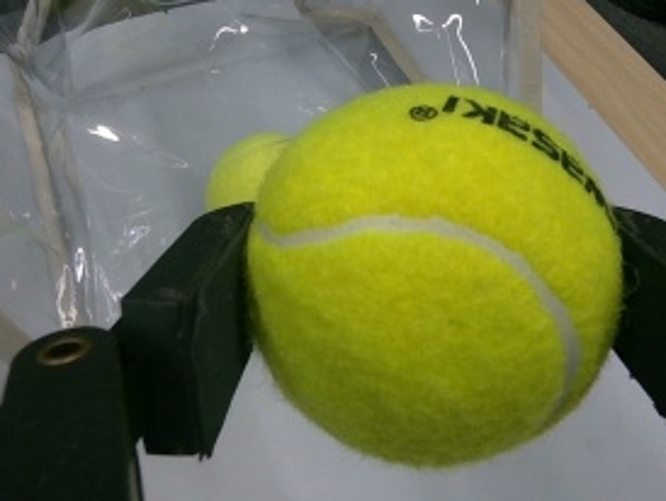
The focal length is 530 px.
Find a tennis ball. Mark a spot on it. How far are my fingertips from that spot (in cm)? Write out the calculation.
Where the fingertips would meet: pixel (422, 239), depth ≈ 11.2 cm
Tennis ball: pixel (436, 246), depth ≈ 7.0 cm
Forward = object depth - fingertip depth = 7.0 - 11.2 = -4.2 cm
Right of the fingertips ≈ -0.1 cm
Down from the fingertips ≈ -0.1 cm
Straight-line distance = √(forward² + right² + down²) = √((-4.2)² + (-0.1)² + (-0.1)²) = 4.2 cm
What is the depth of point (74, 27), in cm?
35.1
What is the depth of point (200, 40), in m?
0.370
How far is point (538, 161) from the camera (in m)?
0.079
